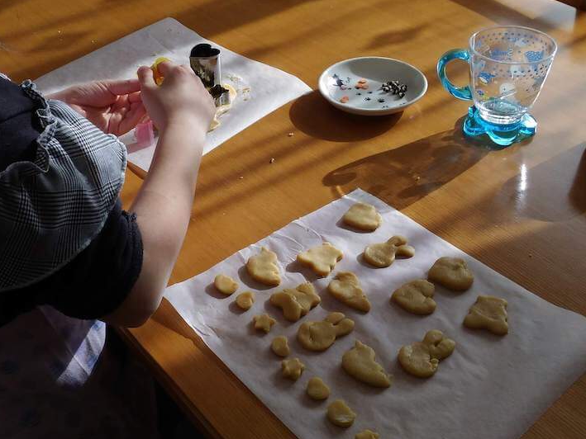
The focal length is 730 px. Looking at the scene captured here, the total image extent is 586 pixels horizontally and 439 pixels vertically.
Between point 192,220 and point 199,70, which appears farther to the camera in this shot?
point 199,70

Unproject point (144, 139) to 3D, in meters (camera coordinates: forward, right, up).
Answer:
(1.00, -0.21, 0.11)

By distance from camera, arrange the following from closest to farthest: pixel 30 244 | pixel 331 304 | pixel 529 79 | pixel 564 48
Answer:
pixel 30 244, pixel 331 304, pixel 529 79, pixel 564 48

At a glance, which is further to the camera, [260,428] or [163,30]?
[163,30]

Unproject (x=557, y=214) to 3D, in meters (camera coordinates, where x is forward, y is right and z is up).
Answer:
(0.86, 0.30, 0.01)

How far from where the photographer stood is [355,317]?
2.46 ft

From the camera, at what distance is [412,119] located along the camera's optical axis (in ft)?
3.36

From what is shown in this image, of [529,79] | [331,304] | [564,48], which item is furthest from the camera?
[564,48]

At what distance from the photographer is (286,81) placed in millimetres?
1093

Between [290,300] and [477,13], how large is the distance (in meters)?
0.72

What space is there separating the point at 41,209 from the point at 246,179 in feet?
1.15

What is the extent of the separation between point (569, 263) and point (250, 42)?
632 millimetres

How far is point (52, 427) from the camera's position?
2.75 ft

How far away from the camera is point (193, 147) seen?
855 millimetres

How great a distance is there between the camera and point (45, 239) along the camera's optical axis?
608 mm

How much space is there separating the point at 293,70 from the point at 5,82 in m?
0.55

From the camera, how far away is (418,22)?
1.23m

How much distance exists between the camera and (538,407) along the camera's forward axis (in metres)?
0.66

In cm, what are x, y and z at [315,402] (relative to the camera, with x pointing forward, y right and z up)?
(67, 2, -17)

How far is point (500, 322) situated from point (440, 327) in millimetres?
57

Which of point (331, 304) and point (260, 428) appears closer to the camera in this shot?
point (260, 428)

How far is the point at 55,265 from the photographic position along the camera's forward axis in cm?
62

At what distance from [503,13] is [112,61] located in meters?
0.65
